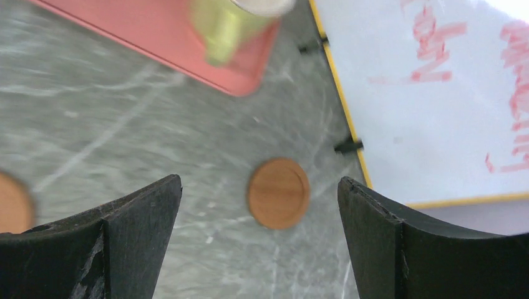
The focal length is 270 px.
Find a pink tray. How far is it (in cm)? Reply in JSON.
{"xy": [146, 24], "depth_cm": 28.0}
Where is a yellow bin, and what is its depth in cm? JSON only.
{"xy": [228, 21], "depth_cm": 21.9}
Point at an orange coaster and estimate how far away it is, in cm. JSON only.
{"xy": [280, 187], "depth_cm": 34.6}
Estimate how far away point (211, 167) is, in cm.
31.0
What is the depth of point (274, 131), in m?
0.350
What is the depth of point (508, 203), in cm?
35.6
